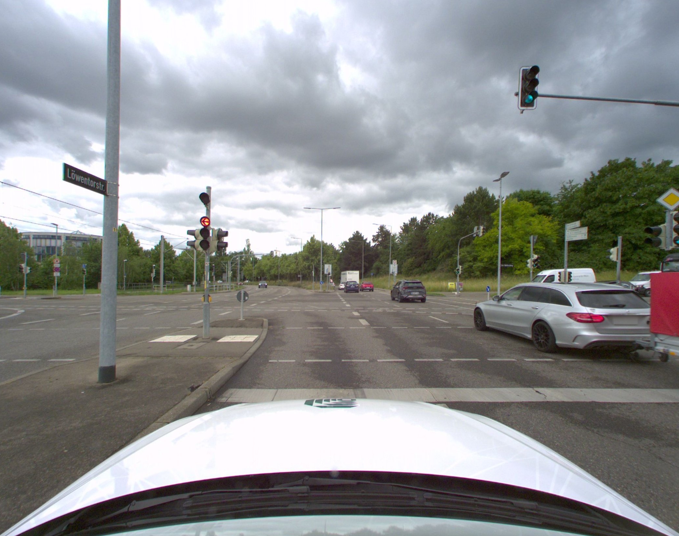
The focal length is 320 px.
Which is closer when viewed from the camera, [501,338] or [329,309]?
[501,338]

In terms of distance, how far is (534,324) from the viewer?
7107 mm

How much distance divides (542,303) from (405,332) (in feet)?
11.4

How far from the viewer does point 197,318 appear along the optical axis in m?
12.6

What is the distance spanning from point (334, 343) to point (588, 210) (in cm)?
5461

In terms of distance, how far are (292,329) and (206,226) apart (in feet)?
12.8

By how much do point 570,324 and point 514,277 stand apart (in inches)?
1750

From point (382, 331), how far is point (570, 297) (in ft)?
15.0

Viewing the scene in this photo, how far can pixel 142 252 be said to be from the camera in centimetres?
6310

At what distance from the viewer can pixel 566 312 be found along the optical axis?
623cm

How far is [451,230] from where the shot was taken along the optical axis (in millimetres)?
55347

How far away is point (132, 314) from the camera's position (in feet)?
48.4

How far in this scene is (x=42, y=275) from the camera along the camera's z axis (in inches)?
2040

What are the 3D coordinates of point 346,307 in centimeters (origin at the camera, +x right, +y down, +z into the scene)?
(35, 225, 1818)

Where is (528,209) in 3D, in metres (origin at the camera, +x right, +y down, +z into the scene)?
(27.22, -8.29, 47.31)

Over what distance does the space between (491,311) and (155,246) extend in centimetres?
7407

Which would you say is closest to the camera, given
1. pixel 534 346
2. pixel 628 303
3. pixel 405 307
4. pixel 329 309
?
pixel 628 303

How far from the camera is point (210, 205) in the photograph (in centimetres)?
809

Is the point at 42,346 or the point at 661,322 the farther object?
the point at 42,346

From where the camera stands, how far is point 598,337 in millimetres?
5580

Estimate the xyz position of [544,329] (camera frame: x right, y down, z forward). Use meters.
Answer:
(4.30, 1.30, 6.82)

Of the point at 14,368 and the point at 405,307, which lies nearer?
the point at 14,368

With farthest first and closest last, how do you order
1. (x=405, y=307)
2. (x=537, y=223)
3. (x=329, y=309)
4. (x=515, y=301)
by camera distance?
1. (x=537, y=223)
2. (x=405, y=307)
3. (x=329, y=309)
4. (x=515, y=301)
